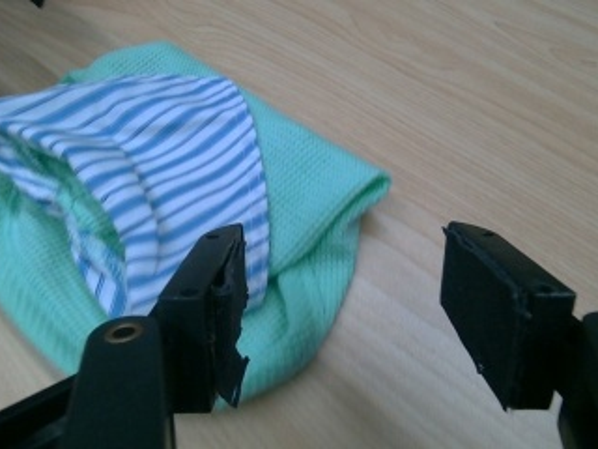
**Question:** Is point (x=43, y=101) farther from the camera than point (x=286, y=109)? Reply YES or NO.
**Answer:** NO

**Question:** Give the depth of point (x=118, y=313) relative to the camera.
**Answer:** 5.6 in

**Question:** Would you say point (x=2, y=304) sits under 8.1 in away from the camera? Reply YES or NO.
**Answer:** YES

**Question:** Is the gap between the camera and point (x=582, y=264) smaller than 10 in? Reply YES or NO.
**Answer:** YES

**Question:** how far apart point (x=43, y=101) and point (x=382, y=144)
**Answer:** 6.0 in

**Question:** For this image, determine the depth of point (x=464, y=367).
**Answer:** 5.7 in

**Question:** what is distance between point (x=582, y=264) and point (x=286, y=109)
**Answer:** 6.1 in

